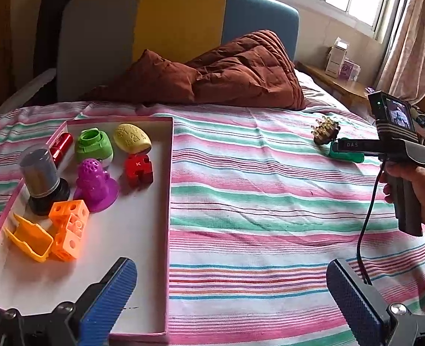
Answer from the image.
(1) How far into the scene is the brown quilt @ [232, 77], counting from the camera?
A: 470 mm
B: 832 mm
Solution: A
(2) Estimate the distance between the camera and point [394, 299].
A: 103 mm
B: 63 mm
C: 39 mm
D: 168 mm
Solution: D
(3) the depth at point [362, 259]?
A: 213 mm
B: 302 mm
Solution: A
